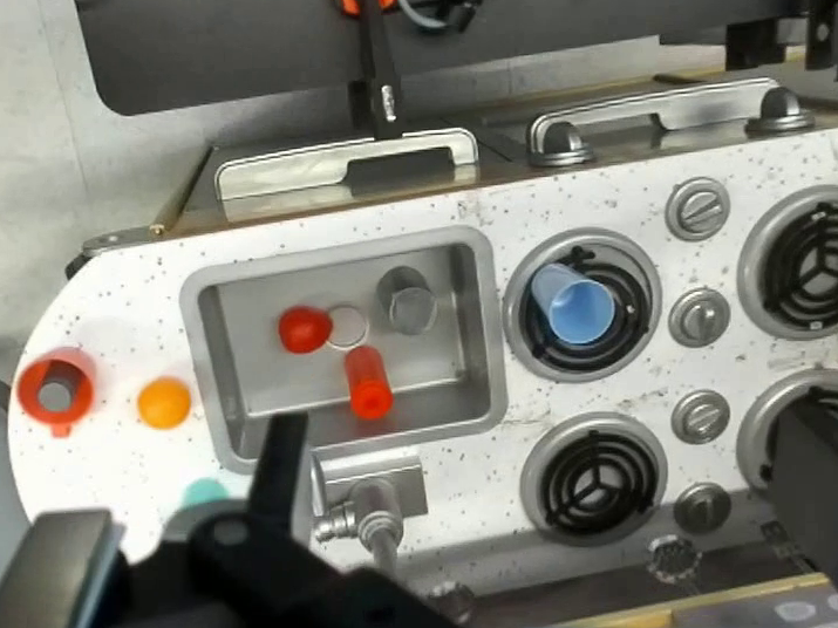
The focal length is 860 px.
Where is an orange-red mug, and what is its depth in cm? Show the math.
Location: (34, 405)
Edge pixels: (33, 363), (87, 412)
Apparent size = √((87 - 33)² + (412 - 363)²) = 73 px
Actual size ≈ 5.4 cm
Depth = focal length × actual size / apparent size = 860 × 5.4 / 73 = 63.6 cm
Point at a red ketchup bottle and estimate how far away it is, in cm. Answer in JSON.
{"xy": [368, 382], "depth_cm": 68.6}
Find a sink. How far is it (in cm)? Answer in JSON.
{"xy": [485, 320], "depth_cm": 69.3}
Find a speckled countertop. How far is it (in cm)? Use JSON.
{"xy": [120, 288], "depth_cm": 66.9}
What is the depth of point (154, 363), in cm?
69.5
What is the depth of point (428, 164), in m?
0.785
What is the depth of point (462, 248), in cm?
69.7
